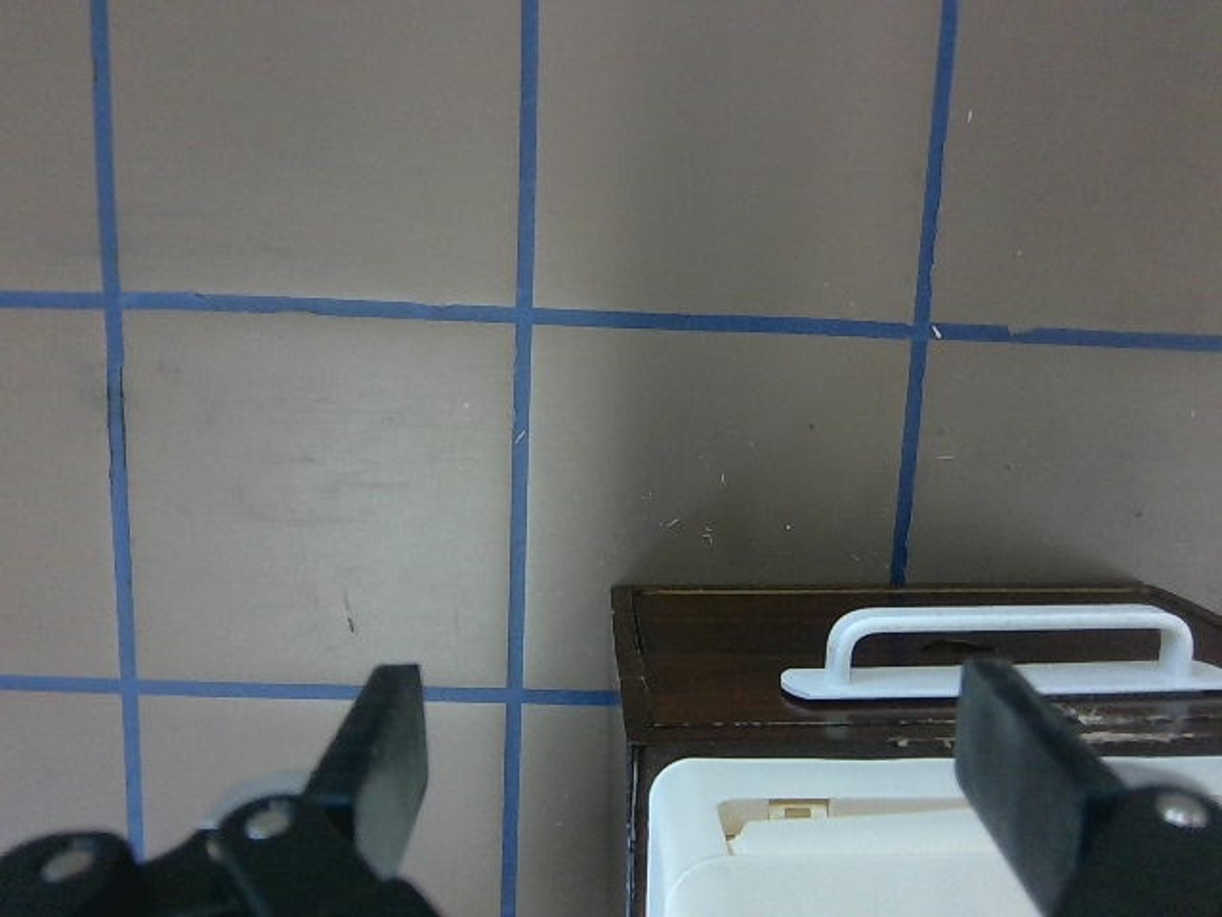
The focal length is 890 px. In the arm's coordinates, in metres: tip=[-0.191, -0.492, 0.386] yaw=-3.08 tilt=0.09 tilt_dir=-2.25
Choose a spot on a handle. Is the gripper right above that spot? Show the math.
Handle: at (951, 619)
Spot straight below the gripper: (621, 431)
Error right in the image ≈ 0.139 m
Error up in the image ≈ -0.067 m
Image right, in the arm's axes = (cos(yaw), sin(yaw)) = (cos(-3.08), sin(-3.08)) = (-0.998, -0.062)
Image up, in the arm's axes = (-sin(yaw), cos(yaw)) = (0.062, -0.998)
Move = error right * image right + error up * image up = 0.139 * (-0.998, -0.062) + (-0.067) * (0.062, -0.998) = (-0.143, 0.058) m
Target = tip + move = (-0.191, -0.492) + (-0.143, 0.058) = (-0.334, -0.434) m
Length of the move = sqrt((-0.143)^2 + 0.058^2) = 0.154 m
Lined up (within 0.02 m)? 0.154 >= 0.02, so no
